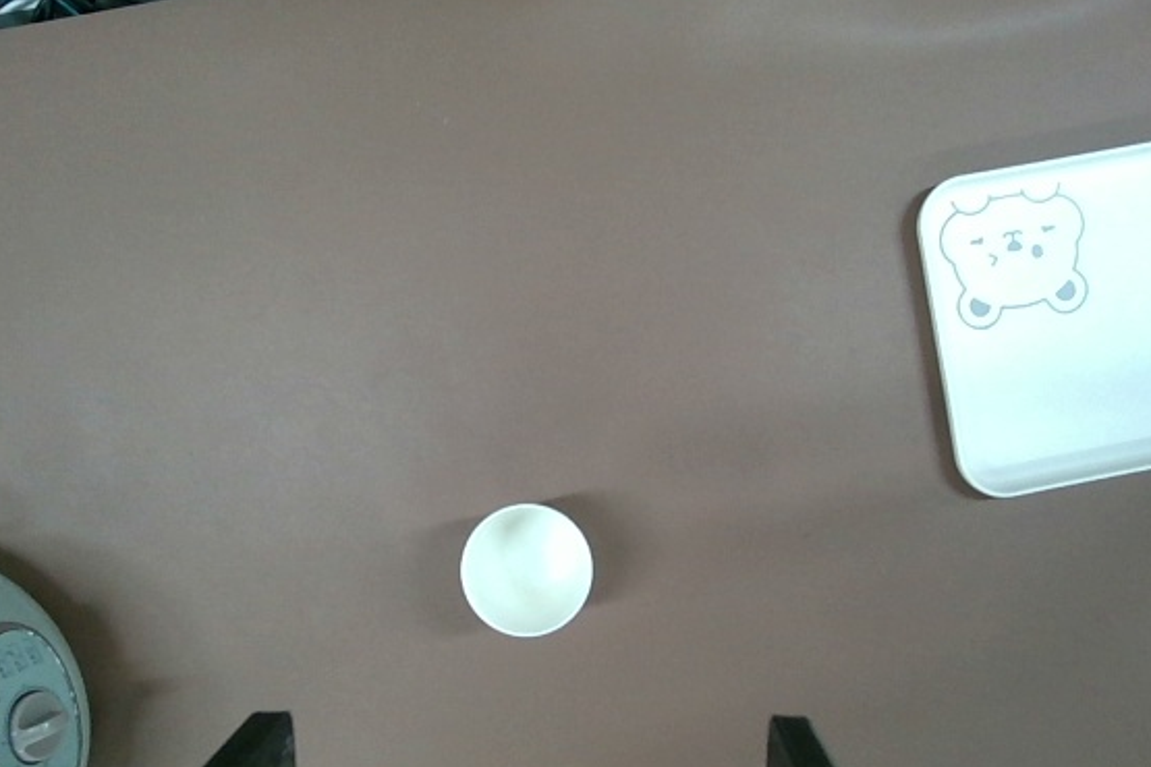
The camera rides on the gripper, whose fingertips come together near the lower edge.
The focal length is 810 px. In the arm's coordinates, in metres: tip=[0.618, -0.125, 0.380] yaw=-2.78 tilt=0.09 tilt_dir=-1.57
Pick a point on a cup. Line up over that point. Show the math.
Cup: pixel (525, 566)
Spot straight below the gripper: (549, 547)
Error right in the image: about -0.016 m
Error up in the image: about -0.014 m
Image right, in the arm's axes = (cos(yaw), sin(yaw)) = (cos(-2.78), sin(-2.78)) = (-0.935, -0.354)
Image up, in the arm's axes = (-sin(yaw), cos(yaw)) = (0.354, -0.935)
Move = error right * image right + error up * image up = -0.016 * (-0.935, -0.354) + (-0.014) * (0.354, -0.935) = (0.010, 0.019) m
New position = tip + move = (0.618, -0.125) + (0.010, 0.019) = (0.628, -0.106) m
Distance to move = sqrt(0.010^2 + 0.019^2) = 0.021 m
Lined up to begin with (within 0.02 m)? 0.021 >= 0.02, so no
